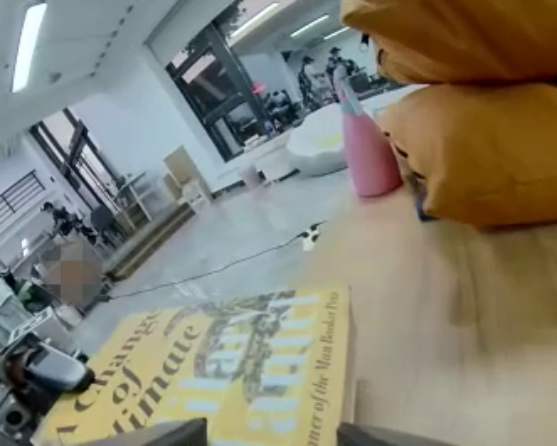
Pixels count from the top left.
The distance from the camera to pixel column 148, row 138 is 4.012m.
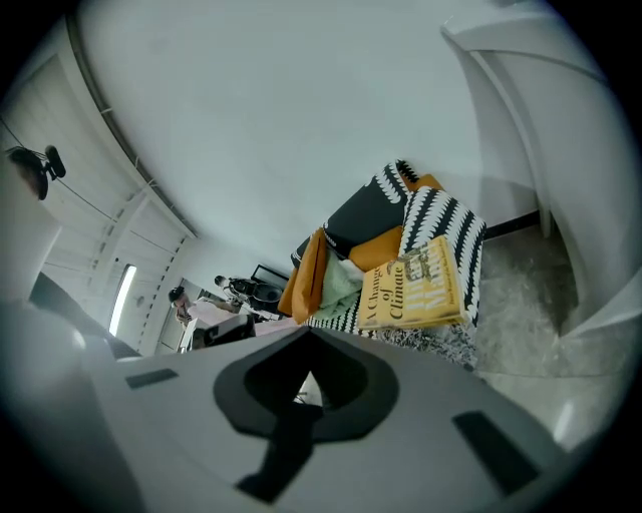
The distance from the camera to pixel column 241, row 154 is 0.667m.
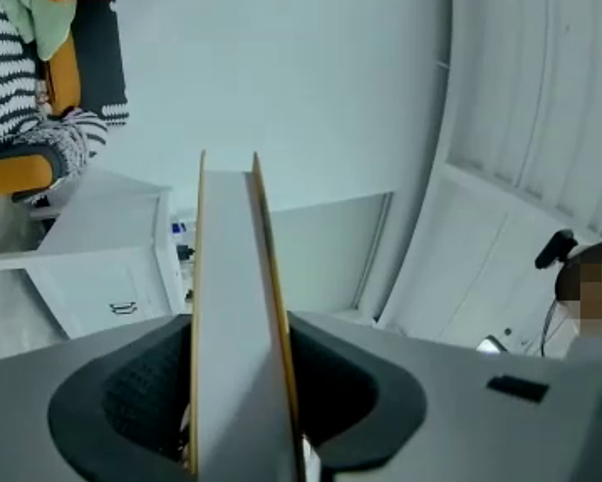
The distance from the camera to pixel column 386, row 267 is 2.660m.
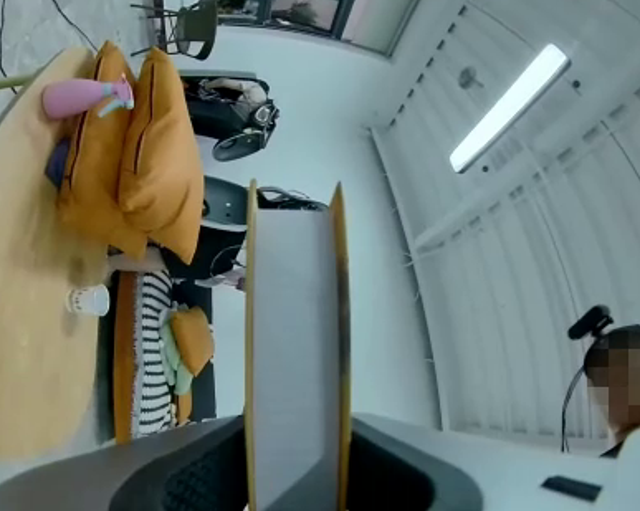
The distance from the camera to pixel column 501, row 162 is 1.897m.
